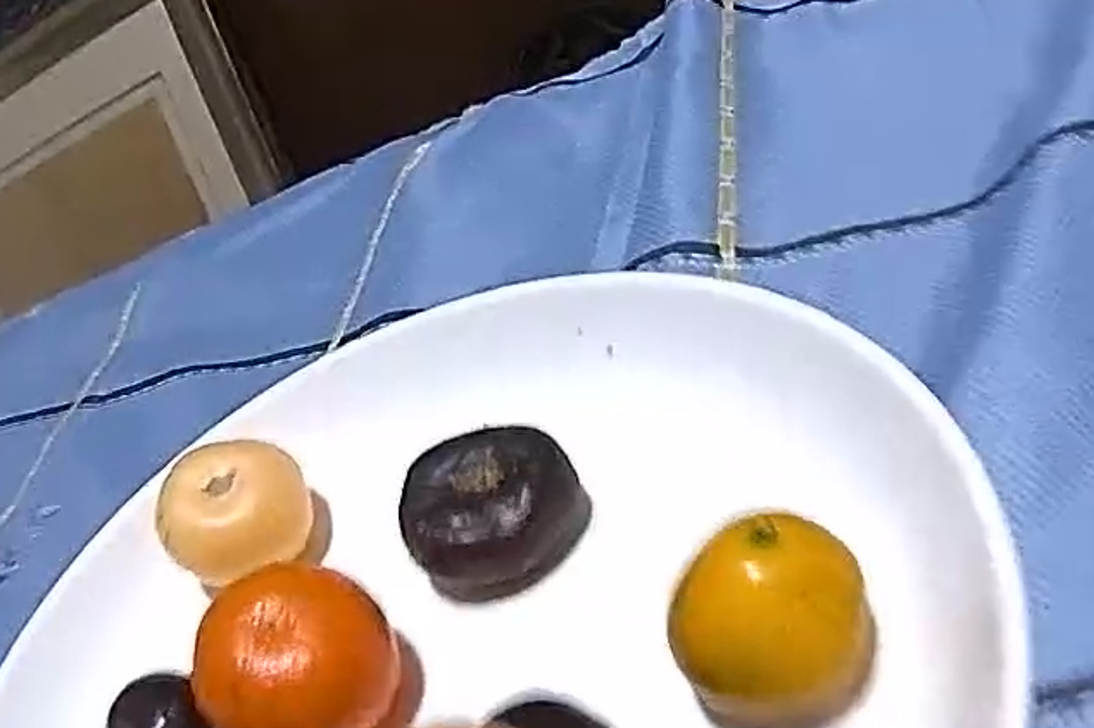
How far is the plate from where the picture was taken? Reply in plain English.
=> From where the picture was taken, the plate is about 0.251 metres away.
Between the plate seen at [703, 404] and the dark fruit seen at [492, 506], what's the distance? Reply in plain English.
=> The straight-line distance between the plate seen at [703, 404] and the dark fruit seen at [492, 506] is 0.056 metres.
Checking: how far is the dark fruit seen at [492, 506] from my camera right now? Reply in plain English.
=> Measured from the camera, the dark fruit seen at [492, 506] is 0.239 metres away.
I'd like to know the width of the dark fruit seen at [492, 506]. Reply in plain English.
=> The breadth of the dark fruit seen at [492, 506] is about 0.042 metres.
